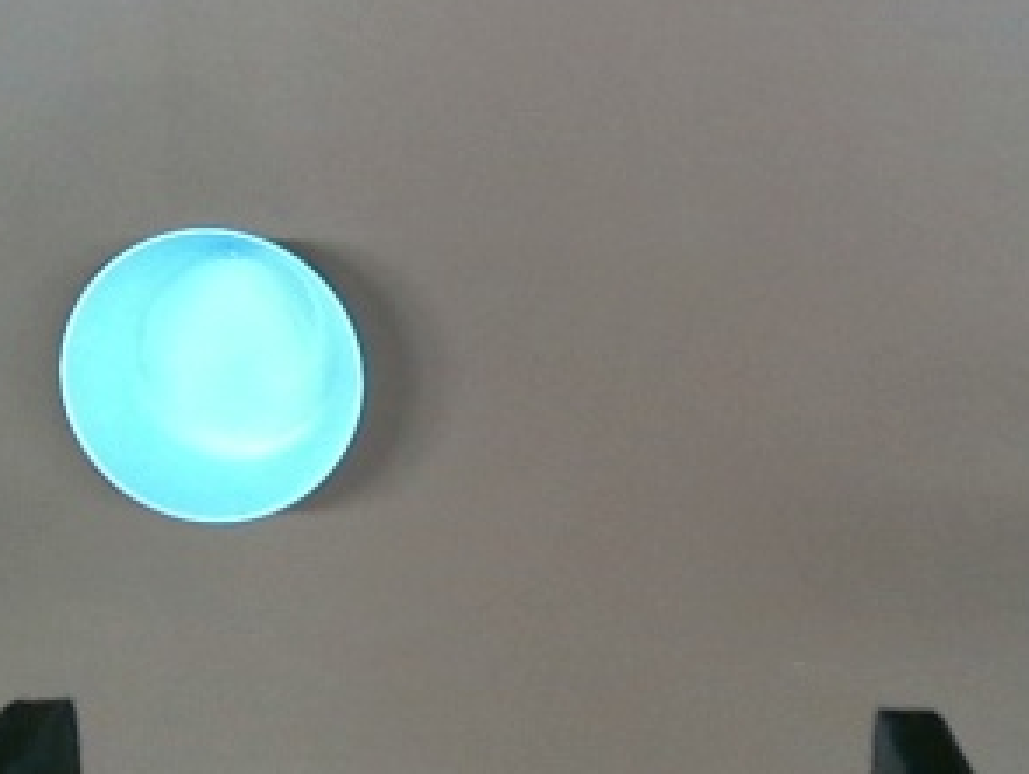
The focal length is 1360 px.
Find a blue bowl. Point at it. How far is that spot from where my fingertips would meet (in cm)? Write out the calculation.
Where the fingertips would meet: pixel (490, 740), depth ≈ 16.4 cm
Blue bowl: pixel (208, 365), depth ≈ 57.6 cm
Ahead = object depth − fingertip depth = 57.6 − 16.4 = 41.2 cm
Right of the fingertips ≈ -14.7 cm
Down from the fingertips ≈ -0.9 cm
Total distance = √(ahead² + right² + down²) = √(41.2² + (-14.7)² + (-0.9)²) = 43.8 cm
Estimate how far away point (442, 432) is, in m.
0.581
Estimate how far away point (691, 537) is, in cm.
58.6
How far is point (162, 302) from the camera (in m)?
0.571
